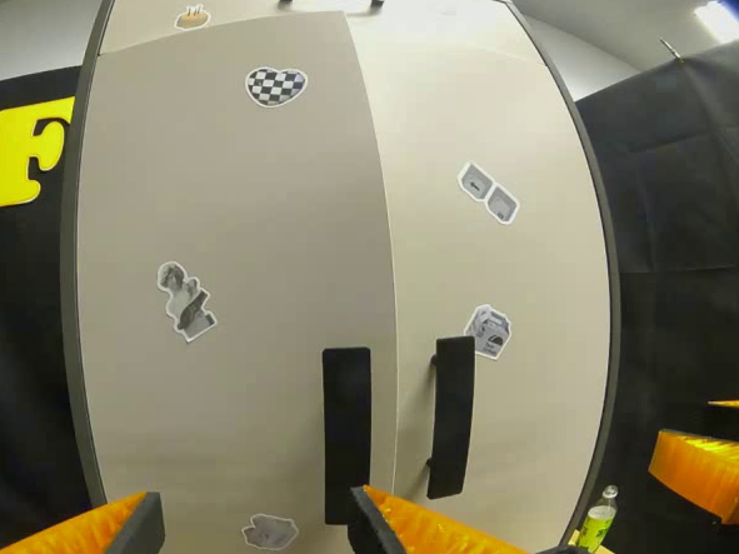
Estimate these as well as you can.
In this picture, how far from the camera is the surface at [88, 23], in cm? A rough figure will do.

about 83 centimetres

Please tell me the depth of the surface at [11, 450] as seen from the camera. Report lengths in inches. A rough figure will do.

about 22 inches

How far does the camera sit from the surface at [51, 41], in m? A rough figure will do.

about 0.76 metres

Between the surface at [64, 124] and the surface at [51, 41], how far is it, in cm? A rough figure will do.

about 46 centimetres

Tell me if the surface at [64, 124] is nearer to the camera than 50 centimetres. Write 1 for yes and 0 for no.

0

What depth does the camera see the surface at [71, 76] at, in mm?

about 774 millimetres

